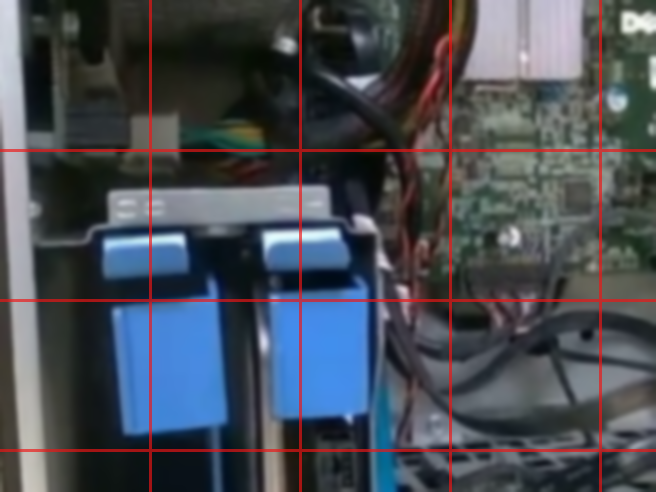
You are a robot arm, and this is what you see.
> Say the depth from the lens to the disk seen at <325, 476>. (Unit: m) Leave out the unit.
0.193
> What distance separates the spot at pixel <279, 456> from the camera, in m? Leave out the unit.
0.191
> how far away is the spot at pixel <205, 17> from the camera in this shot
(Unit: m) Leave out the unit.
0.262
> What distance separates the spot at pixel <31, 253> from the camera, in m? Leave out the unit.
0.166
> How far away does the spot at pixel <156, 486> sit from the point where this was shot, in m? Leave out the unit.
0.311
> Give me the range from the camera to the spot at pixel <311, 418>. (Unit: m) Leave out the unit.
0.191
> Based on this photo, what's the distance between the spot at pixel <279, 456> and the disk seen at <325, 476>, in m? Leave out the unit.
0.011
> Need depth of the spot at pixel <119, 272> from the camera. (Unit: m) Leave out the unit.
0.177
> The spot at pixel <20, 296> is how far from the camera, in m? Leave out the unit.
0.164
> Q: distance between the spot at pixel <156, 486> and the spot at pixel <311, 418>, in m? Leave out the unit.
0.141
